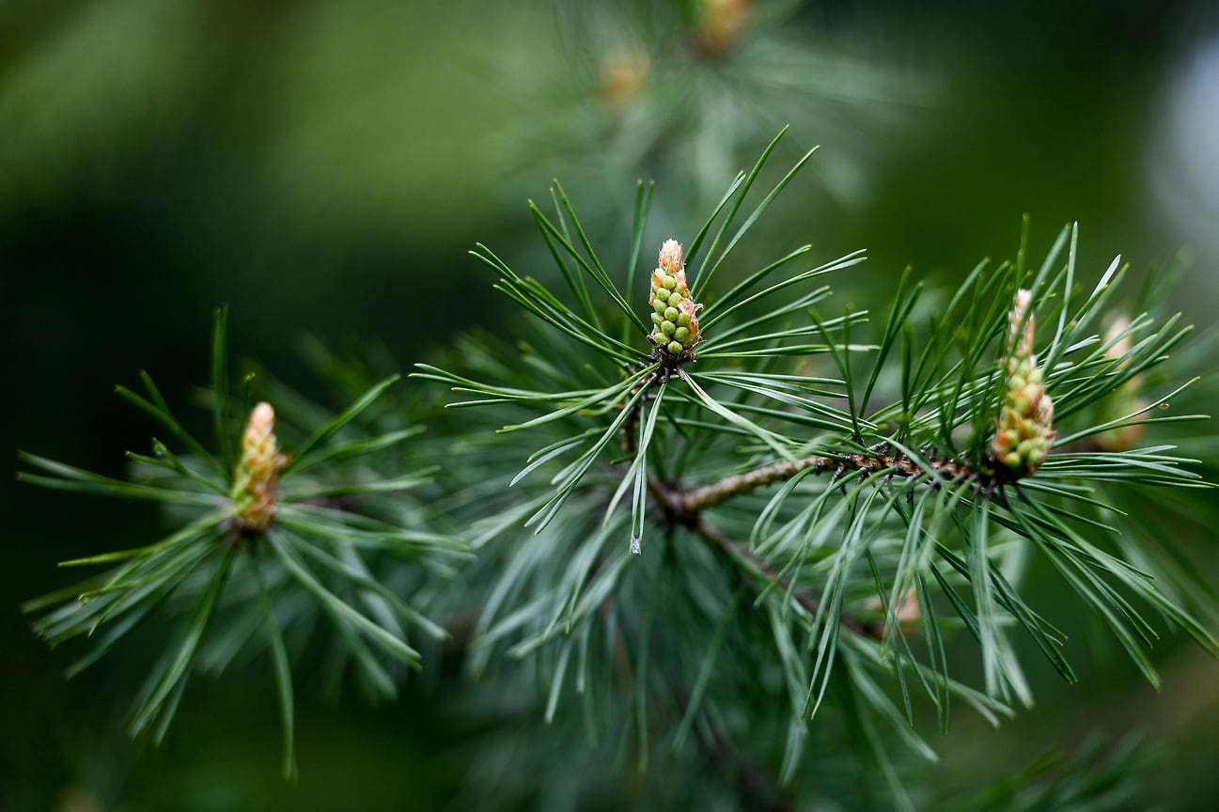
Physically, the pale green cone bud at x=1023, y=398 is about 3 cm in length.
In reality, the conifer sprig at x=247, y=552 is 9 cm wide.
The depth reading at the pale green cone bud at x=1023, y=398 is 14 cm.
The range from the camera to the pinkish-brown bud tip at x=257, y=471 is 17 cm.
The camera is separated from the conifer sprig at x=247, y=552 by 18 cm.
